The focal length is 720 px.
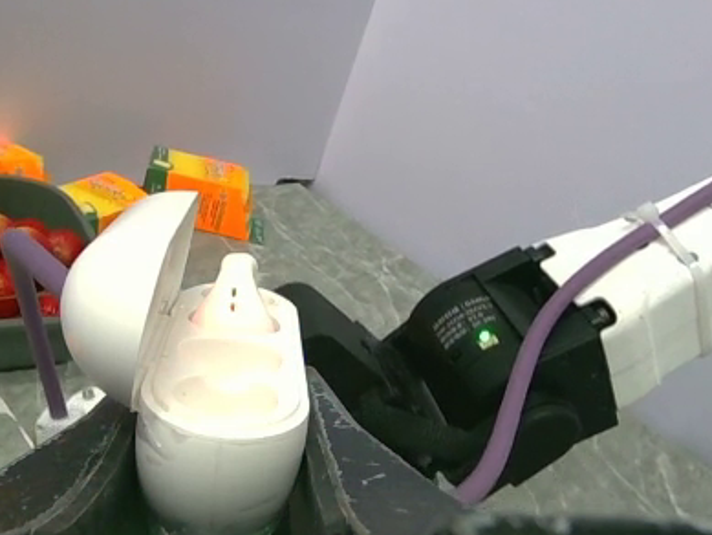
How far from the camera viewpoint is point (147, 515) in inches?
4.18

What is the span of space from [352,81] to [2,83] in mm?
518

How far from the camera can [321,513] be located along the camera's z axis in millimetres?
76

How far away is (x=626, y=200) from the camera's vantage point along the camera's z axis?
2.789 feet

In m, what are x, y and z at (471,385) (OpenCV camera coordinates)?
(0.044, 0.046, 0.283)

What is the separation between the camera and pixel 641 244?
1.000 ft

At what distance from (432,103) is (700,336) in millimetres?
736

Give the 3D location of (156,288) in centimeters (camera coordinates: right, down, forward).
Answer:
(-2.7, 0.3, 9.3)

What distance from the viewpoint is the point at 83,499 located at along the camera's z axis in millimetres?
75

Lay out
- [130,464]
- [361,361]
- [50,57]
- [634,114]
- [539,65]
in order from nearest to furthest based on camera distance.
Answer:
[130,464]
[361,361]
[50,57]
[634,114]
[539,65]

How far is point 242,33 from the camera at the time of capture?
91.5 centimetres

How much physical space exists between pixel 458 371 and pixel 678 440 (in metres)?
0.669

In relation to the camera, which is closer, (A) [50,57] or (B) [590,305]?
(B) [590,305]

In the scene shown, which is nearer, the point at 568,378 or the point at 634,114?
the point at 568,378

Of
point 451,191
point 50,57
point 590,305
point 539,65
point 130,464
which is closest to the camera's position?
point 130,464

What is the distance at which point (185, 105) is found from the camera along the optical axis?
3.001 ft

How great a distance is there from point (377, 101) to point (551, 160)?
0.279 m

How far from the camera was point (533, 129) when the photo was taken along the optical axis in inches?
35.84

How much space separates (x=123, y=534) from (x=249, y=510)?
1.9 cm

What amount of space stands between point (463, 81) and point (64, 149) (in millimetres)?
514

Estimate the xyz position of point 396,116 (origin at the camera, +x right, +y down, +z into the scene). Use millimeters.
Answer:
(54, -213, 1041)

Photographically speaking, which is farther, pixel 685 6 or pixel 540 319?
pixel 685 6

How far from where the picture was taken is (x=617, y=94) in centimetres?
84.1
